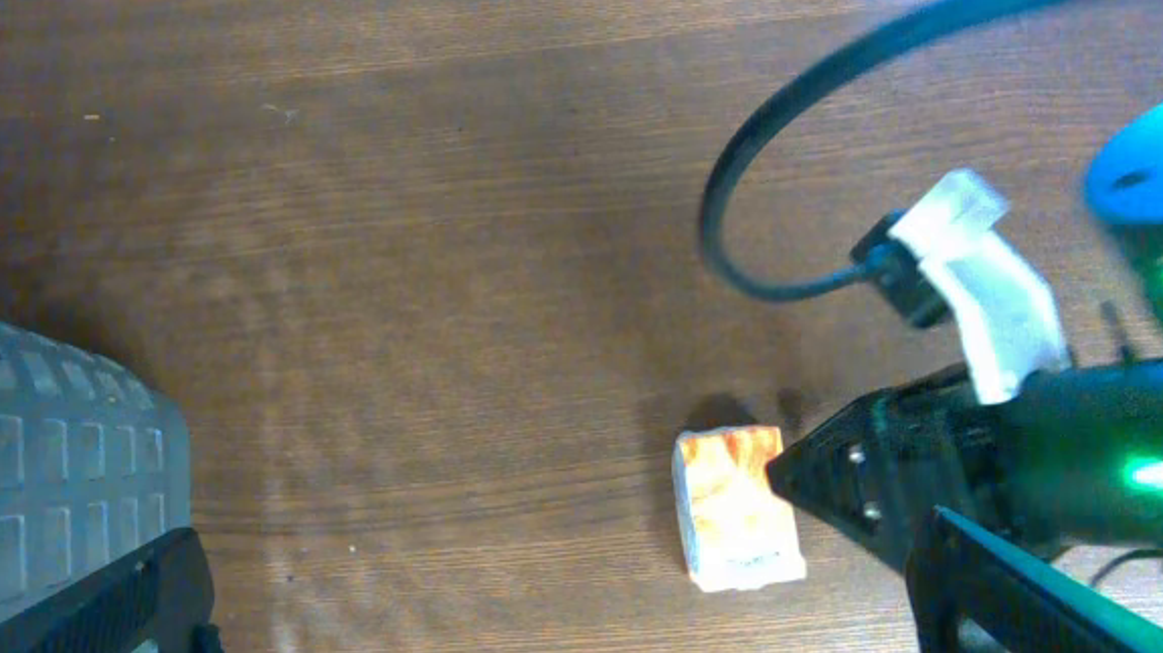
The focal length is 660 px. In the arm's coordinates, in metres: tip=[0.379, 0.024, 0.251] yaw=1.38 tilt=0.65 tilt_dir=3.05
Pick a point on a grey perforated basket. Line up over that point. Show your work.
Grey perforated basket: at (41, 443)
Going straight down, the gripper lands at: (578, 487)
Error right in the picture ≈ -0.195 m
Error up in the picture ≈ 0.019 m
Picture right, in the arm's axes = (cos(yaw), sin(yaw)) = (cos(1.38), sin(1.38)) = (0.190, 0.982)
Picture up, in the arm's axes = (-sin(yaw), cos(yaw)) = (-0.982, 0.190)
Move = error right × picture right + error up × picture up = -0.195 × (0.190, 0.982) + 0.019 × (-0.982, 0.190) = (-0.056, -0.188) m
Target = tip + move = (0.379, 0.024) + (-0.056, -0.188) = (0.323, -0.164) m
Length of the move = √((-0.056)² + (-0.188)²) = 0.196 m
Lined up already (within 0.02 m)? 0.196 ≥ 0.02, so no
